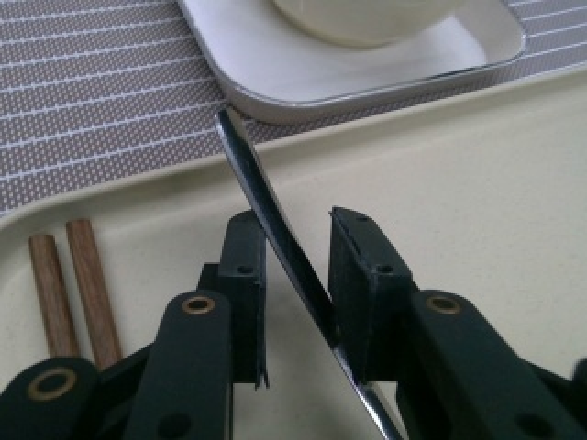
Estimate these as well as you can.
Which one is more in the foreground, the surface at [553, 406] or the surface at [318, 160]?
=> The surface at [553, 406] is closer to the camera.
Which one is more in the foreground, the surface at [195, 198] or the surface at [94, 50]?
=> The surface at [195, 198] is closer to the camera.
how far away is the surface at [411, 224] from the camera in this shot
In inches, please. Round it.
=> Maybe 6 in.
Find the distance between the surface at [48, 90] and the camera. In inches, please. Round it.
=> Roughly 5 in.
